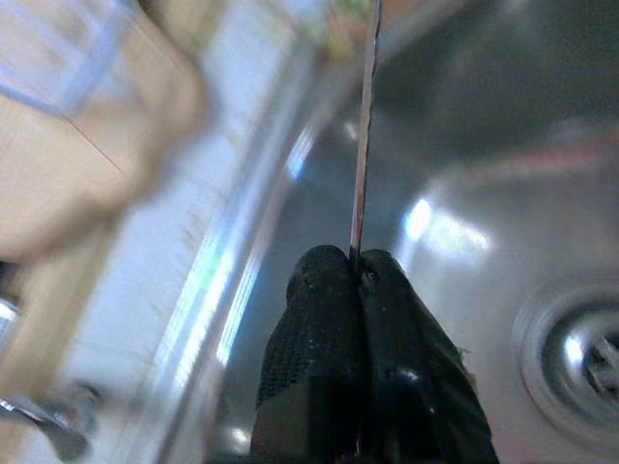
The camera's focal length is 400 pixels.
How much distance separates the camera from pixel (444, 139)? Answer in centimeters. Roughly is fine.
35 cm.
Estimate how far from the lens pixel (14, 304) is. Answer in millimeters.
371 mm.
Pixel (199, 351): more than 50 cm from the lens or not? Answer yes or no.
No.
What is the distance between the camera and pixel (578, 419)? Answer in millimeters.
253 mm.
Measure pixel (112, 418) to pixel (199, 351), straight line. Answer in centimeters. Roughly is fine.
11 cm.
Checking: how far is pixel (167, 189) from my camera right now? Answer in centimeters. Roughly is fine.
40 cm.
